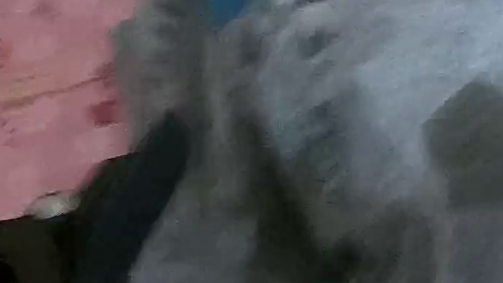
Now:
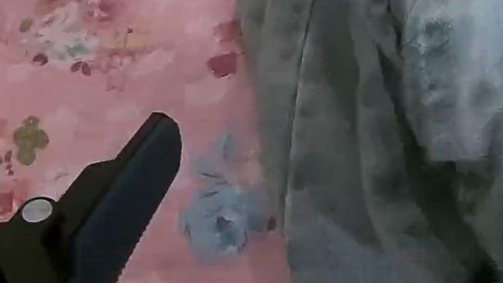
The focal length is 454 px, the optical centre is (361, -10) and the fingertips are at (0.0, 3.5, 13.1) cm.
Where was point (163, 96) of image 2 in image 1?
[54, 151]
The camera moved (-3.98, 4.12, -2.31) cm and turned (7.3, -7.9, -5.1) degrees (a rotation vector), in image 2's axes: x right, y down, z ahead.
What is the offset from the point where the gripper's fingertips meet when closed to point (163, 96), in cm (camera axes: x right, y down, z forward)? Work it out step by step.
Same point in image 1: (54, 151)
Lens distortion: too large to triangulate
Depth by eye ~ 22.8 cm
Right of the camera ~ -10.9 cm
Down from the camera ~ 5.8 cm
Offset = (right, down, depth) - fingertips = (-10.9, 5.8, 22.8) - (0.0, 3.5, 13.1) = (-10.9, 2.3, 9.7) cm
Between the fingers? no
